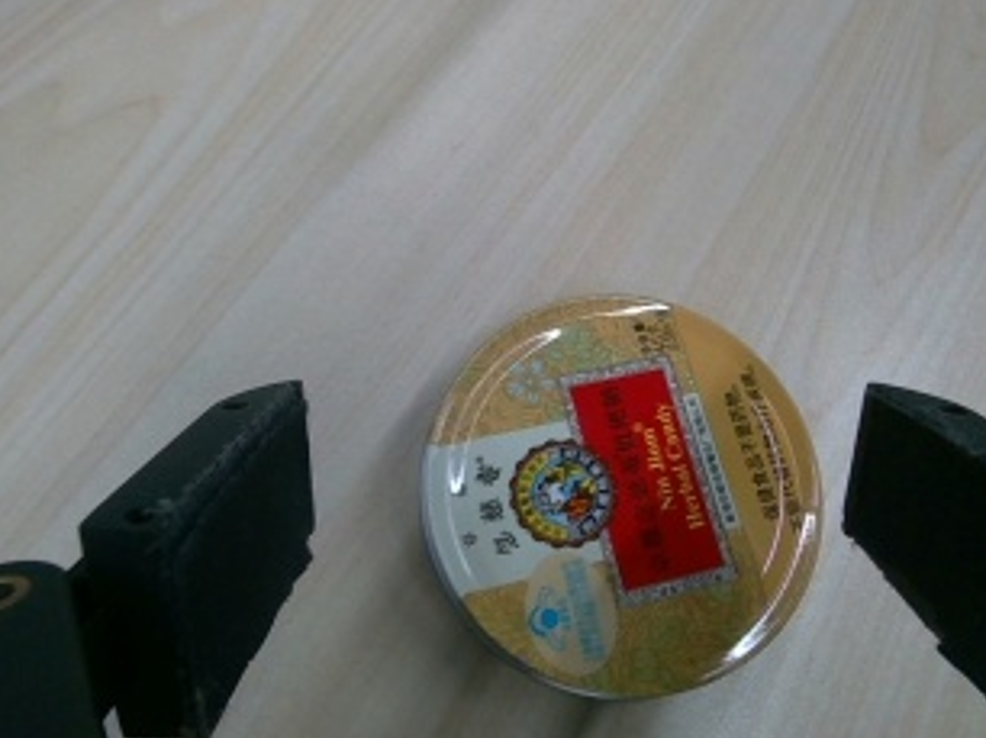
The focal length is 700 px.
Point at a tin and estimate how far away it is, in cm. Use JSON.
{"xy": [623, 488], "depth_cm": 12.1}
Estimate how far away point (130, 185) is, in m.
0.16
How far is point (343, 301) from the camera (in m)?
0.15
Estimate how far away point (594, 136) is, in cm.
17.2
